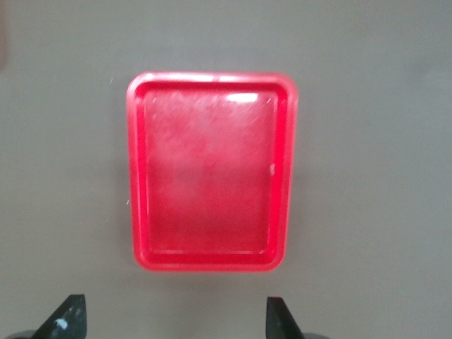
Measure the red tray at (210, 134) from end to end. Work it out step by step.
Physical size ≈ 33.3 cm
Opposite edges: (210, 270), (212, 73)
Size in pixels = √((212 − 210)² + (270 − 73)²) = 197 px
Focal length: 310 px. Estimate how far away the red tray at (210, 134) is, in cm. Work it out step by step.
Distance from the camera = focal length × physical size ÷ size in pixels = 310 × 33.3 ÷ 197 = 52.4 cm
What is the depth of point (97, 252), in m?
0.572
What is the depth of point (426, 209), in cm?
55.3
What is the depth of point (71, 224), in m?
0.559
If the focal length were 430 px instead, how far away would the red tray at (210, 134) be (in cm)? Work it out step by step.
Distance from the camera = focal length × physical size ÷ size in pixels = 430 × 33.3 ÷ 197 = 72.7 cm
